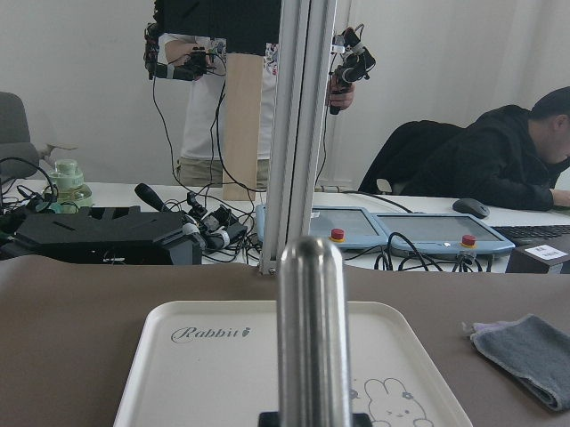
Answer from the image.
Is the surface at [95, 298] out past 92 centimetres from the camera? No.
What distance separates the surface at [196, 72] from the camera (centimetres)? 136.1
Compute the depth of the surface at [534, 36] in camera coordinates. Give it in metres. 2.226
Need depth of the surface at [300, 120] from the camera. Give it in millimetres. 524
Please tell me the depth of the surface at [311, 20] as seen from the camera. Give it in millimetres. 480
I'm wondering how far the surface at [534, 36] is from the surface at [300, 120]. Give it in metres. 2.322
